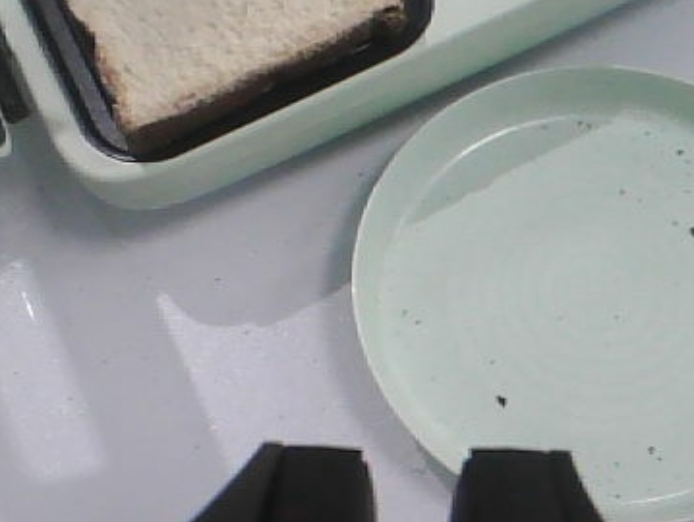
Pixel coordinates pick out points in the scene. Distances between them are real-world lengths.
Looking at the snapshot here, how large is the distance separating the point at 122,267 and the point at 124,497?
92 millimetres

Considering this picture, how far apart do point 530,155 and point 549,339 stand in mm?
80

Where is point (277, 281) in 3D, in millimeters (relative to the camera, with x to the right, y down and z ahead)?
(-27, 8, 377)

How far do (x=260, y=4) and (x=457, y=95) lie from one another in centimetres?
9.7

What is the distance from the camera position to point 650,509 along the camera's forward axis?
0.314 meters

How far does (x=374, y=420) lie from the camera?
348mm

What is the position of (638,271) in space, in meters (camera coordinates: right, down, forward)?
(0.112, 0.004, 0.357)

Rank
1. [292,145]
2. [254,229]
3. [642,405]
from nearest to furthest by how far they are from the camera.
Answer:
[642,405] < [292,145] < [254,229]

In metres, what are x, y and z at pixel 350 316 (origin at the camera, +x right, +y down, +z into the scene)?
(0.002, 0.021, 0.368)

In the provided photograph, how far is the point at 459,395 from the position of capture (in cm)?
34.3

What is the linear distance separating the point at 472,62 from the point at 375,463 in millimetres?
158

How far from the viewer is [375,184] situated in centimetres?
36.6

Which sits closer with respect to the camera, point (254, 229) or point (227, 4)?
point (227, 4)

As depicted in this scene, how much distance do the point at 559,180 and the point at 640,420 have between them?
0.336ft

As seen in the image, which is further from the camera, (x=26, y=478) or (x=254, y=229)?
(x=254, y=229)

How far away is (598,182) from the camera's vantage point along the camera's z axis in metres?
0.376

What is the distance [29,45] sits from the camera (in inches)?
14.13

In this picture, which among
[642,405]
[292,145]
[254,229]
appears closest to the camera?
[642,405]

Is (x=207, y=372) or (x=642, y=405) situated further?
(x=207, y=372)

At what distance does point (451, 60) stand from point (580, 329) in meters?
0.113

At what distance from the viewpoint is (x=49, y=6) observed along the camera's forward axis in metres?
0.370

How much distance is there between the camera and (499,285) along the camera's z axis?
361mm

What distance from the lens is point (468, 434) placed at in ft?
1.103
